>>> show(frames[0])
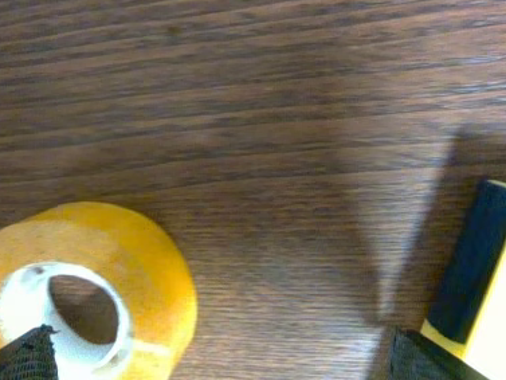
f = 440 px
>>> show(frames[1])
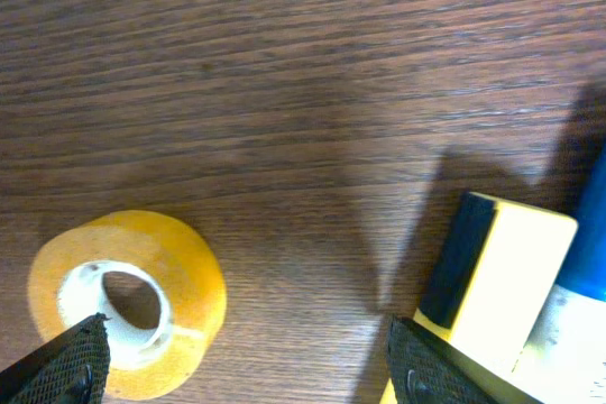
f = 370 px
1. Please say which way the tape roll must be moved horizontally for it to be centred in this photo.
Right
